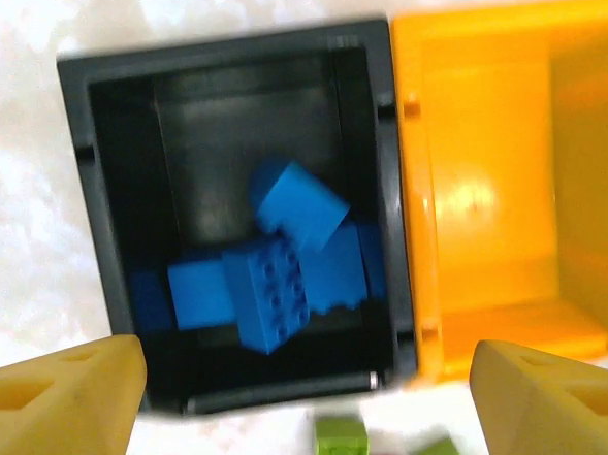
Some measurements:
In its own camera frame, must the tool tip rise or drop to point straight at the orange-yellow bin at x=519, y=98? Answer: up
need to line up on the black bin at x=172, y=125, how much each way
(Unit: inches) Round it. Answer: left by 3; up by 1
What is the lateral distance, with direction, from the gripper tips to the orange-yellow bin at x=519, y=98? (Unit: inches) Round it. Answer: right by 5
Forward distance along the approach axis, fingertips to the black bin at x=172, y=125? (Unit: inches) Round it. Number only. Answer: 6
I need to center on the blue lego at x=262, y=269. Shift left or right? Answer: left
How far must I push the gripper forward so the fingertips line up with the orange-yellow bin at x=519, y=98? (Unit: inches) Round it. Number only. Answer: 6
Teleop check — nudging the hand 9 inches forward, would it still be short of the blue brick at x=333, y=269? (yes/no) Answer: no
